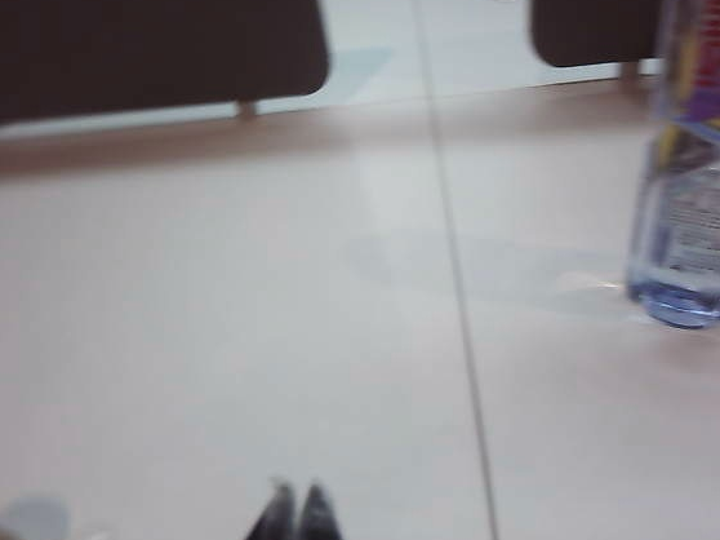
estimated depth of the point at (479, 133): 54.9 cm
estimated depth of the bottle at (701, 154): 27.6 cm
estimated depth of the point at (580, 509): 25.6 cm
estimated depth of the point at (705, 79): 25.2 cm
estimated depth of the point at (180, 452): 30.2 cm
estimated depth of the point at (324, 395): 32.1 cm
